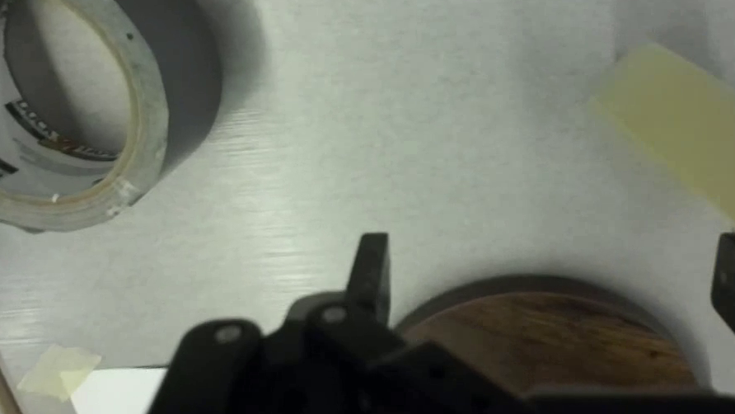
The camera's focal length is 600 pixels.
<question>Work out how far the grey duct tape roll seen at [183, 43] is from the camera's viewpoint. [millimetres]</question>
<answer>228</answer>
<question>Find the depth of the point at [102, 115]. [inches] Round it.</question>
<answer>11</answer>
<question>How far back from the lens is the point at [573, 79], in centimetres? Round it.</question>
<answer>23</answer>
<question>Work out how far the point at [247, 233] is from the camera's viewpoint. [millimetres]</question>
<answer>286</answer>
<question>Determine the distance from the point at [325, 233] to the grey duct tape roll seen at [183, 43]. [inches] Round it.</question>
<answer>4</answer>
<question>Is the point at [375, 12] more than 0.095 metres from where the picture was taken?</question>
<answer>yes</answer>
